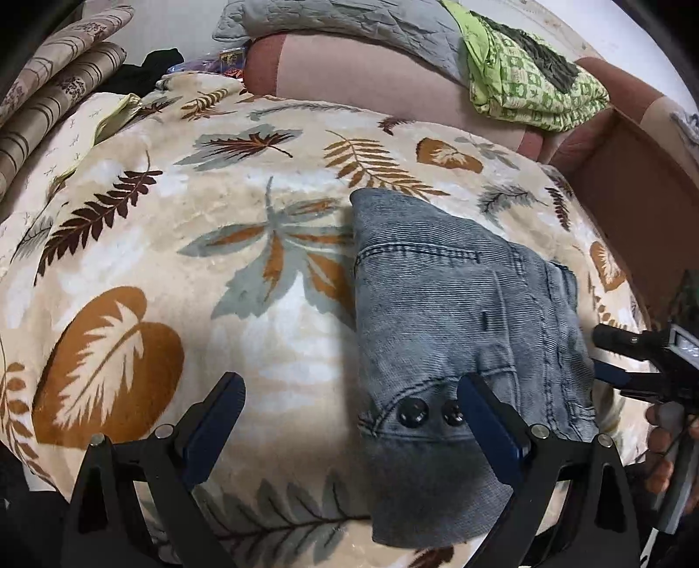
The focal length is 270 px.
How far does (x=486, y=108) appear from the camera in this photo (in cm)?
44.8

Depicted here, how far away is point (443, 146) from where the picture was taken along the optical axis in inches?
16.42

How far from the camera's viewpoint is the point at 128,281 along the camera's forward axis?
0.524 ft

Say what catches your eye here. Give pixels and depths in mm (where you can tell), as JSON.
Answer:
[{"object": "green patterned cloth", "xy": [524, 83]}, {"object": "pinkish cushion", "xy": [371, 78], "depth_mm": 457}, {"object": "cream blanket", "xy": [218, 328], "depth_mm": 160}]

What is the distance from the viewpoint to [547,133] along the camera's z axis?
510 millimetres

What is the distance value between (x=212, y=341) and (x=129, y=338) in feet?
0.215

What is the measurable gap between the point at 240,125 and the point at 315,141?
0.135m

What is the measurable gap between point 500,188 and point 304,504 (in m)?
0.484

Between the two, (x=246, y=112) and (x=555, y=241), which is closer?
(x=555, y=241)

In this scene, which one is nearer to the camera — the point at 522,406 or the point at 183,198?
the point at 522,406

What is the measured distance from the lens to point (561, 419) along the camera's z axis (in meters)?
0.128

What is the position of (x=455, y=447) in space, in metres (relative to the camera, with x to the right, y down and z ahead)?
(0.051, 0.071, 0.108)

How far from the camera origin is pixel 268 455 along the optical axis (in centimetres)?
12.6

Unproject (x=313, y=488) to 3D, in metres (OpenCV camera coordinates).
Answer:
(-0.020, 0.105, 0.122)

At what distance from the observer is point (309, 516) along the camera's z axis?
114 millimetres

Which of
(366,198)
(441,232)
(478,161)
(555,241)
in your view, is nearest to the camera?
(441,232)

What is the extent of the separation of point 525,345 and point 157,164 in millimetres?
426

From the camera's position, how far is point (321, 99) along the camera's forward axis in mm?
495
